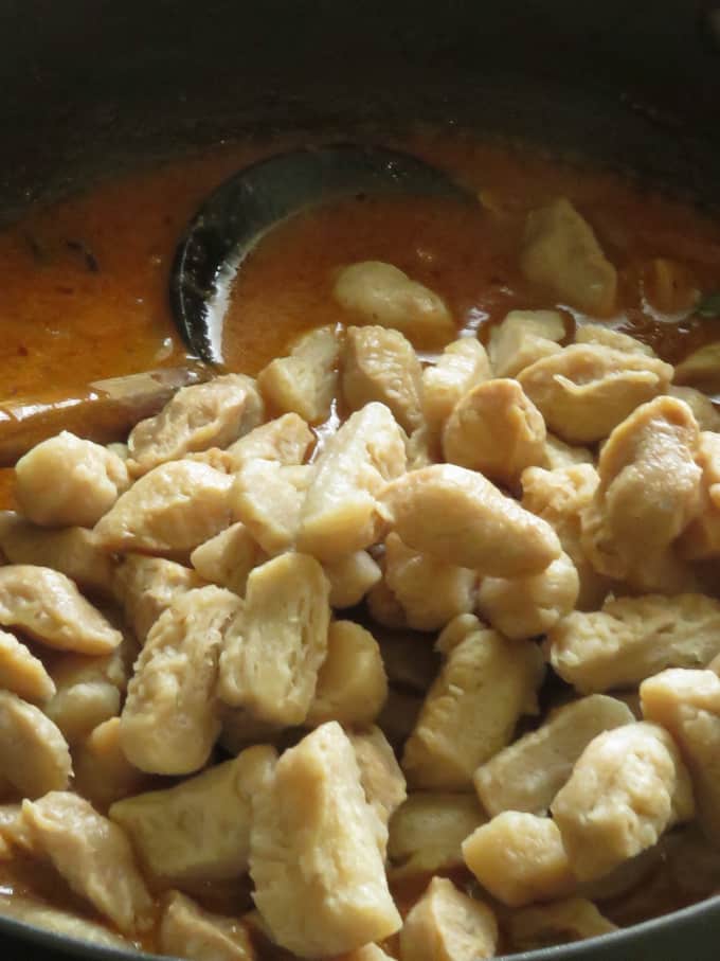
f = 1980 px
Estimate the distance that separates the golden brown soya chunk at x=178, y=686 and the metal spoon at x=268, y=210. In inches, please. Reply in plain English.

The distance separating the golden brown soya chunk at x=178, y=686 and the metal spoon at x=268, y=210 is roughly 7.7 inches.

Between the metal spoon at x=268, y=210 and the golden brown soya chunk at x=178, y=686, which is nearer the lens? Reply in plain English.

Between the golden brown soya chunk at x=178, y=686 and the metal spoon at x=268, y=210, the one more in the foreground is the golden brown soya chunk.

